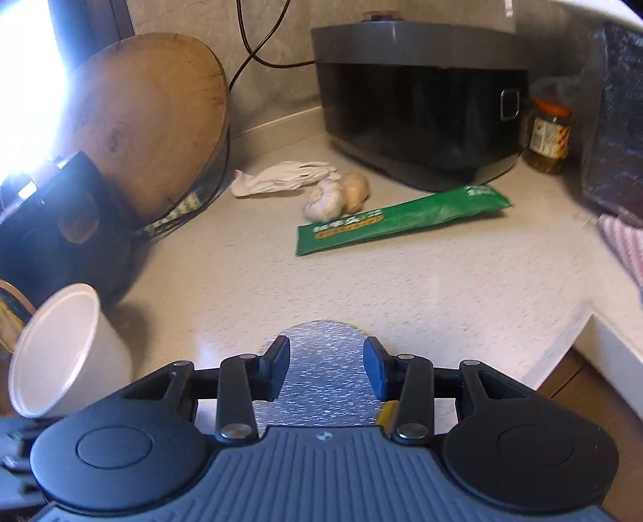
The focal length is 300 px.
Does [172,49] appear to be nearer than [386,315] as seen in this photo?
No

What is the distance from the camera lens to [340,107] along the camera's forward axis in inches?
15.93

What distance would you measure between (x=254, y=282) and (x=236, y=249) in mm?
71

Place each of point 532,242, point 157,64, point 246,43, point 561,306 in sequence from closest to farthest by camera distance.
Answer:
point 561,306
point 532,242
point 157,64
point 246,43

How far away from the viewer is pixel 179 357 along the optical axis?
259 mm

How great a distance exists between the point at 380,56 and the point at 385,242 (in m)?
0.224

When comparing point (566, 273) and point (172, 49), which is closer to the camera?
point (566, 273)

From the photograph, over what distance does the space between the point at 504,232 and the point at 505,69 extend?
0.204 meters

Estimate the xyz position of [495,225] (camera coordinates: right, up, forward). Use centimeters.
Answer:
(20.3, 5.7, 31.2)

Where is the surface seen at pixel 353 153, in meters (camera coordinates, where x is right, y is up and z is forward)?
(0.045, 0.193, 0.455)

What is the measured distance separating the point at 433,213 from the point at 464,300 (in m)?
0.104

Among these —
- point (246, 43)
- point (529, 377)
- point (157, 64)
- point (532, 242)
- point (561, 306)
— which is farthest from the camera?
point (246, 43)

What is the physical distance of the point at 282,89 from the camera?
0.530 meters

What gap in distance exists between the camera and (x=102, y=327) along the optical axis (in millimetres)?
202

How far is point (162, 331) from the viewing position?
0.938ft

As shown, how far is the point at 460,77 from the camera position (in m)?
0.252

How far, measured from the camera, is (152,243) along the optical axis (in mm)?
419

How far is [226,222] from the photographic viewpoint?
414mm

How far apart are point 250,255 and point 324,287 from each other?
0.363ft

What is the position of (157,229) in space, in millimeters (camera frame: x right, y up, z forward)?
(-256, 68, 403)

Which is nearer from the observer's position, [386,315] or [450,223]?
[386,315]

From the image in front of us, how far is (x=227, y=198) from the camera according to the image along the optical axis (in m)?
0.467

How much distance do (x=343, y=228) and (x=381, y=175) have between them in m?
0.156
